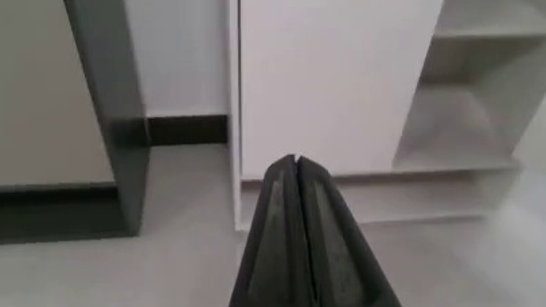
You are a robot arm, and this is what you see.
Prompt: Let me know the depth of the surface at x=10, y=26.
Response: Roughly 46.0 cm

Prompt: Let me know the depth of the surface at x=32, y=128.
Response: Roughly 54.2 cm

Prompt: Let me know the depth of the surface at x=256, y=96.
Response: Roughly 55.0 cm

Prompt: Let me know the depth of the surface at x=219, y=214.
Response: Roughly 75.3 cm

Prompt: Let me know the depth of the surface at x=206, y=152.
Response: Roughly 85.8 cm

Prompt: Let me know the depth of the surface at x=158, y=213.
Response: Roughly 74.8 cm

